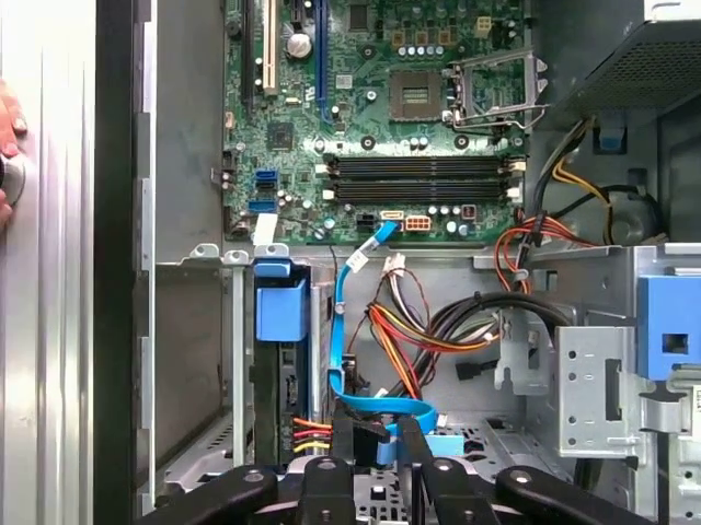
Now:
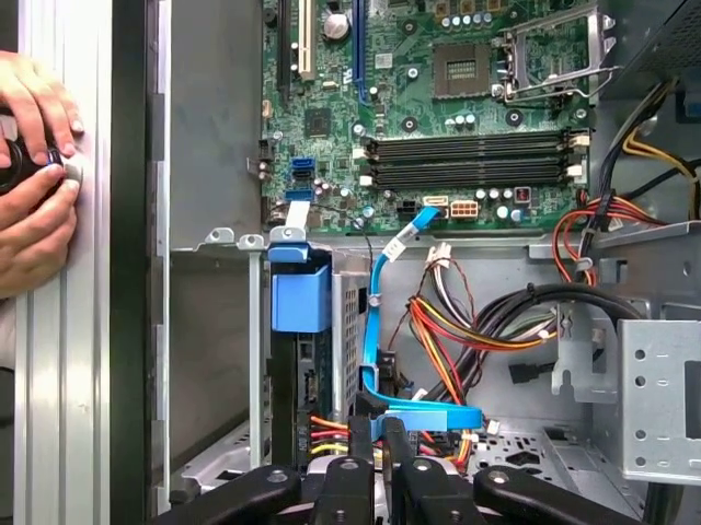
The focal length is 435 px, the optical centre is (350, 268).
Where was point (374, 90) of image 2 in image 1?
[335, 109]
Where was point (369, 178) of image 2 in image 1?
[331, 193]
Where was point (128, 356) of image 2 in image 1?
[114, 367]
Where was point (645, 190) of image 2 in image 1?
[569, 211]
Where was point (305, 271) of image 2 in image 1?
[287, 285]
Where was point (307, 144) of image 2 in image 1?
[269, 157]
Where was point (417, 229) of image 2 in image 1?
[378, 242]
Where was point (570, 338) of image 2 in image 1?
[509, 339]
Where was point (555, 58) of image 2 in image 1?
[497, 91]
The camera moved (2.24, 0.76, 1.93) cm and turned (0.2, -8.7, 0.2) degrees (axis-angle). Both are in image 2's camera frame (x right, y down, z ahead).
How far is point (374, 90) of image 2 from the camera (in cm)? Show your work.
In image 1: (335, 109)
Lens distortion: small
Without the rotation = (335, 109) rotated by (-0.2, 8.7, -0.2) degrees = (401, 110)
Shift in x = 401 − 374 = 27 px
Pixels from centre = 401 − 350 = 51 px
Depth = (focal length × move right − pixels from centre × move ahead) / shift = (435 × 2.24 − 51 × 1.93) / 27 = (974.4 − 98.43) / 27 = 875.97 / 27 = 32.4 cm
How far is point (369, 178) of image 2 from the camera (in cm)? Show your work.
In image 1: (331, 193)
Lens distortion: small
Without the rotation = (331, 193) rotated by (-0.2, 8.7, -0.2) degrees = (397, 194)
Shift in x = 397 − 369 = 28 px
Pixels from centre = 397 − 350 = 47 px
Depth = (focal length × move right − pixels from centre × move ahead) / shift = (435 × 2.24 − 47 × 1.93) / 28 = (974.4 − 90.71) / 28 = 883.69 / 28 = 31.6 cm
